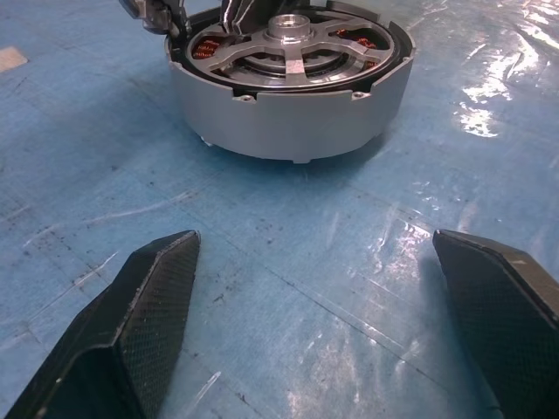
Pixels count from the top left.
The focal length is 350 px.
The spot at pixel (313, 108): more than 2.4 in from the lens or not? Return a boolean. true
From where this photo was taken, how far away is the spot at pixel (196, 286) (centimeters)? 10.0 cm
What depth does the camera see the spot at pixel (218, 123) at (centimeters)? 11.4 cm
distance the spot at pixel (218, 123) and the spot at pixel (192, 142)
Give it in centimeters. 3.2 cm
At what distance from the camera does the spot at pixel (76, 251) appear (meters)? 0.106 m
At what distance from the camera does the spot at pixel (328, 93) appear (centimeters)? 10.2 cm
